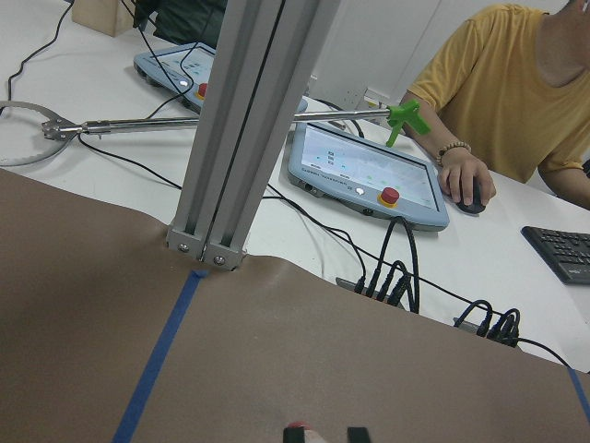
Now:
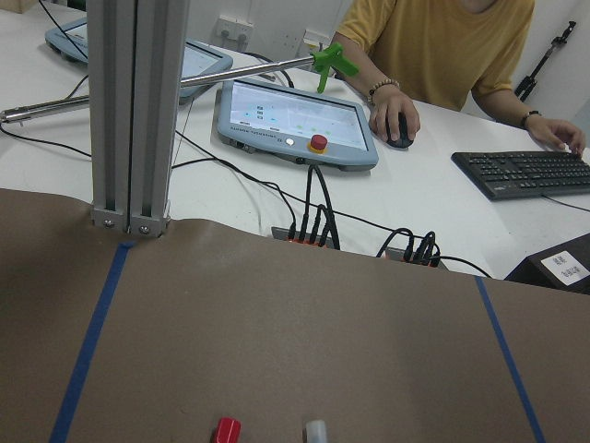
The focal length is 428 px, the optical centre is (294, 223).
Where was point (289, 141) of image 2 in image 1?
[360, 191]
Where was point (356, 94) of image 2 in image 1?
[424, 153]
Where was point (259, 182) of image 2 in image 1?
[325, 228]
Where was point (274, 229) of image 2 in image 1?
[339, 280]
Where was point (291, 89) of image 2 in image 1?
[363, 139]
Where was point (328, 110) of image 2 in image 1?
[399, 165]
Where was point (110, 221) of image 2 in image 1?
[185, 246]
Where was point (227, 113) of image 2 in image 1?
[298, 155]
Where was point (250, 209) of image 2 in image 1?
[313, 254]
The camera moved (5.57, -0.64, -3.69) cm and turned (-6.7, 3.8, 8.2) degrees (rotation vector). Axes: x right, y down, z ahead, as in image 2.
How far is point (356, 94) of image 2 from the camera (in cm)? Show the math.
Same point in image 1: (424, 153)
Lens distortion: small
Without the rotation = (424, 153) rotated by (6.7, -3.8, -8.2) degrees = (382, 86)
Shift in x = 382 - 356 = 26 px
Pixels from centre = 382 - 294 = 88 px
Depth = (focal length * move right - pixels from centre * move ahead) / shift = (428 * 5.57 - 88 * (-3.69)) / 26 = (2383.96 - (-324.72)) / 26 = 2708.68 / 26 = 104.2 cm
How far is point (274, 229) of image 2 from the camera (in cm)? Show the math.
Same point in image 1: (339, 280)
Lens distortion: small
Without the rotation = (339, 280) rotated by (6.7, -3.8, -8.2) degrees = (314, 225)
Shift in x = 314 - 274 = 40 px
Pixels from centre = 314 - 294 = 20 px
Depth = (focal length * move right - pixels from centre * move ahead) / shift = (428 * 5.57 - 20 * (-3.69)) / 40 = (2383.96 - (-73.8)) / 40 = 2457.76 / 40 = 61.4 cm
